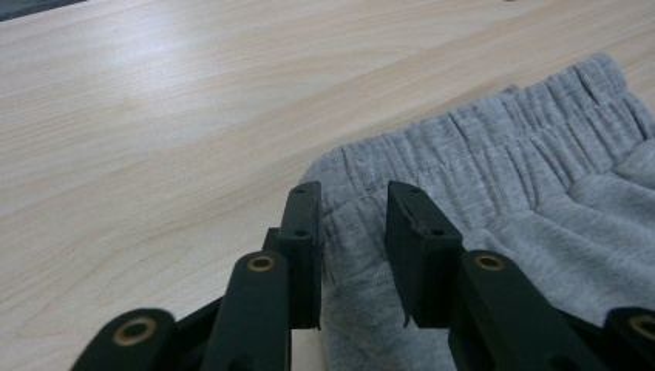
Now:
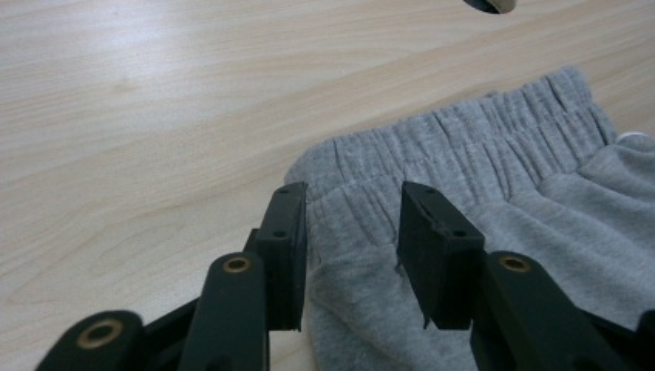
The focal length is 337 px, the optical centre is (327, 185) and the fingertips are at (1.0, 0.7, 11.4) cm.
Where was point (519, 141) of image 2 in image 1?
[546, 140]
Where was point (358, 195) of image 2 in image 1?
[370, 209]
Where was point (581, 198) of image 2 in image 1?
[620, 201]
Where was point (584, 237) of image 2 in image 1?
[625, 245]
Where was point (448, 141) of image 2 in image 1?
[466, 145]
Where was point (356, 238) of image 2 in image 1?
[371, 256]
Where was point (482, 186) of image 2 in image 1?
[505, 194]
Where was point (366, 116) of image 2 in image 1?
[376, 121]
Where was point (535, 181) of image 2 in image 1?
[565, 185]
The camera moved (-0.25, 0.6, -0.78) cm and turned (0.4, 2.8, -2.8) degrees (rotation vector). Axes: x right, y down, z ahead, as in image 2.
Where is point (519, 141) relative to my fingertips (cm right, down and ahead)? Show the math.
Match in image 1: (546, 140)
Lens distortion: small
With the camera's turn undone = (546, 140) rotated by (-0.4, -2.8, 2.8) degrees = (525, 154)
Shift in y = 154 − 141 = 13 px
Pixels from centre = 154 − 185 = -31 px
Depth = (focal length × move down − pixels from centre × move ahead) / shift = (337 × 0.6 − (-31) × (-0.78)) / 13 = (202.2 − 24.18) / 13 = 178.02 / 13 = 13.7 cm
Right of the camera = (x − centre x) × depth / focal length = (519 − 327) × 13.7 / 337 = 7.8 cm
Down from the camera = (y − centre y) × depth / focal length = (141 − 185) × 13.7 / 337 = -1.8 cm
From the fingertips = (right, down, depth) − fingertips = (7.8, -1.8, 13.7) − (1.0, 0.7, 11.4) = (6.8, -2.5, 2.3) cm
Would closing now pinch that exact spot? no
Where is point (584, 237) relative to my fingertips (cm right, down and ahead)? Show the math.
Match in image 1: (625, 245)
Lens distortion: small
With the camera's turn undone = (625, 245) rotated by (-0.4, -2.8, 2.8) degrees = (594, 259)
Shift in y = 259 − 237 = 22 px
Pixels from centre = 259 − 185 = 74 px
Depth = (focal length × move down − pixels from centre × move ahead) / shift = (337 × 0.6 − 74 × (-0.78)) / 22 = (202.2 − (-57.72)) / 22 = 259.92 / 22 = 11.8 cm
Right of the camera = (x − centre x) × depth / focal length = (584 − 327) × 11.8 / 337 = 9.0 cm
Down from the camera = (y − centre y) × depth / focal length = (237 − 185) × 11.8 / 337 = 1.8 cm
From the fingertips = (right, down, depth) − fingertips = (9.0, 1.8, 11.8) − (1.0, 0.7, 11.4) = (8.0, 1.1, 0.4) cm
Would closing now pinch that exact spot? no
